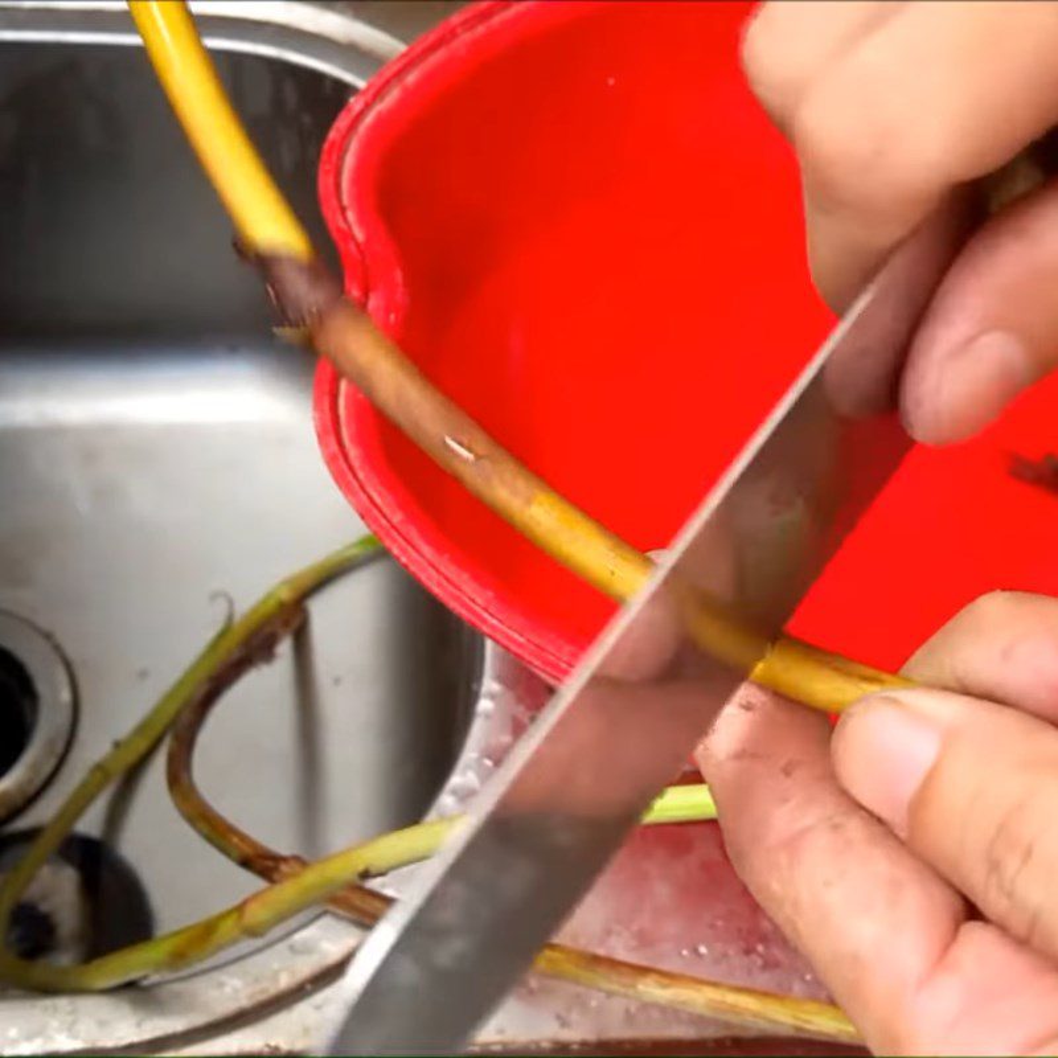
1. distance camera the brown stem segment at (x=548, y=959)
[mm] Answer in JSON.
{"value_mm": 347}
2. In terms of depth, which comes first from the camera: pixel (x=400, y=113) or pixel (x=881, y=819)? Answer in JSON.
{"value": "pixel (x=881, y=819)"}
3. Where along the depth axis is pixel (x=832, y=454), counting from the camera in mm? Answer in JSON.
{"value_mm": 297}
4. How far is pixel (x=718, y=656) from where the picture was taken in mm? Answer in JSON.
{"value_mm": 292}
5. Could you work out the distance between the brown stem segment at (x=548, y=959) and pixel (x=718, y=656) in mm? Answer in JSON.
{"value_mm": 77}
